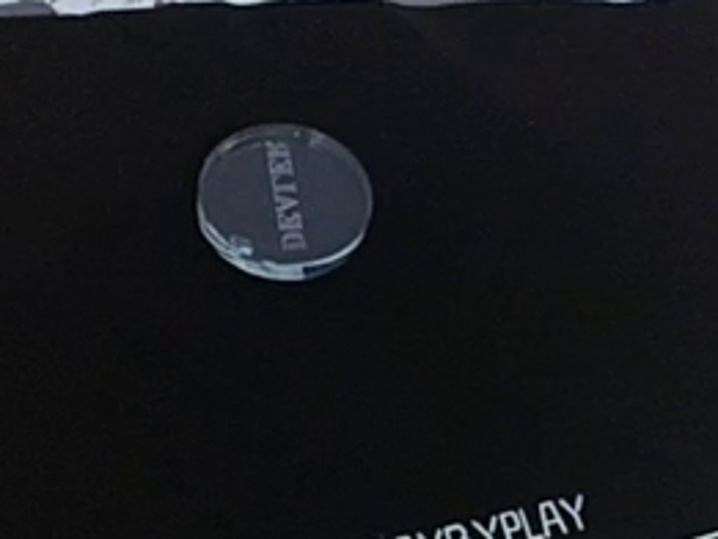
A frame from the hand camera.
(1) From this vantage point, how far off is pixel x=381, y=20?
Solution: 38 centimeters
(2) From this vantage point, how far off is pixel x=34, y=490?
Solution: 25 centimeters
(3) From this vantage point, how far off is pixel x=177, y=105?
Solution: 34 centimeters
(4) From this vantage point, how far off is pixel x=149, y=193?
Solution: 31 centimeters
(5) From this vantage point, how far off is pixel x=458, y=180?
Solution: 34 centimeters
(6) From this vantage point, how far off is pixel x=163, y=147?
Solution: 32 centimeters
